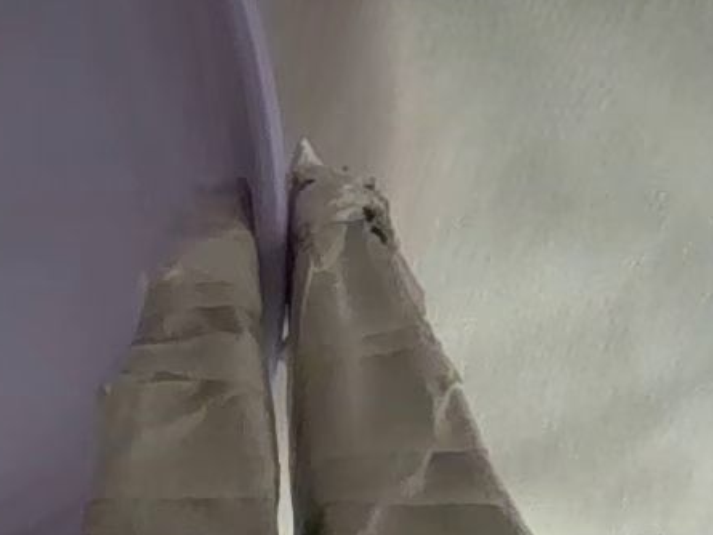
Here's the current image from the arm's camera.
Is the spot at column 672, row 287 out past 8 centimeters from the camera? (yes/no)
Yes.
Give me the range from the camera to the spot at column 353, row 85.
I'd estimate 14.9 centimeters.
camera to the spot at column 422, row 185 distance pls
The spot at column 422, row 185 sits about 15.3 centimeters away.
How far would I have to move to get from the spot at column 672, row 287 to the spot at column 588, row 442 in a straight line?
Around 3.2 centimeters.
what is distance of the spot at column 358, row 52 to the camera
Around 14.7 centimeters.
What distance is the spot at column 708, row 348 from the camera at?
It's roughly 15.7 centimeters from the lens.
